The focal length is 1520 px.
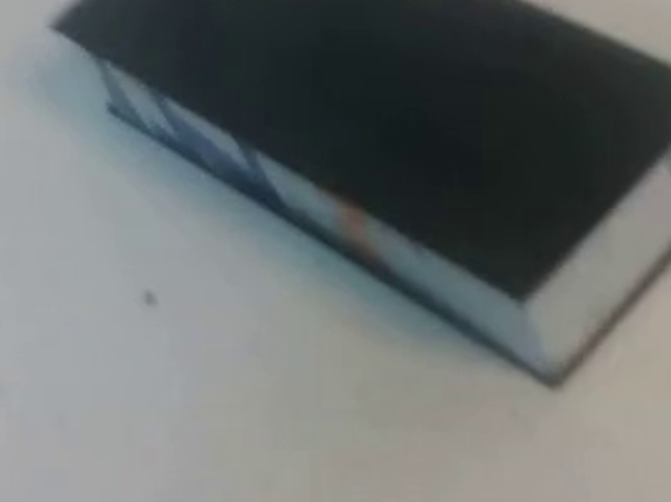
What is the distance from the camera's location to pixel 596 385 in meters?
0.371

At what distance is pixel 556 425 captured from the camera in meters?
0.370

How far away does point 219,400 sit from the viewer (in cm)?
40.9

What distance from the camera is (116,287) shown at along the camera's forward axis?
1.455 feet

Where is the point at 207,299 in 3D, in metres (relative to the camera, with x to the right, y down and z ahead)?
(-0.036, 0.014, 0.429)

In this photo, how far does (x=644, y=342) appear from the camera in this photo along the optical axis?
1.230ft

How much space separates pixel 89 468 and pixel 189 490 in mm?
32

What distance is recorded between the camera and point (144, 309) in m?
0.435

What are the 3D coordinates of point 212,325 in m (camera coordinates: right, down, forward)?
(-0.034, 0.021, 0.424)

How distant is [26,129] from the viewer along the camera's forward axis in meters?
0.494

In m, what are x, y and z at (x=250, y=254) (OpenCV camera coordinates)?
(-0.024, 0.001, 0.434)

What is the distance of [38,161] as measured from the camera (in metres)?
0.483

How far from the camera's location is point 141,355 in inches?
16.77

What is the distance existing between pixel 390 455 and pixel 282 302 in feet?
0.203
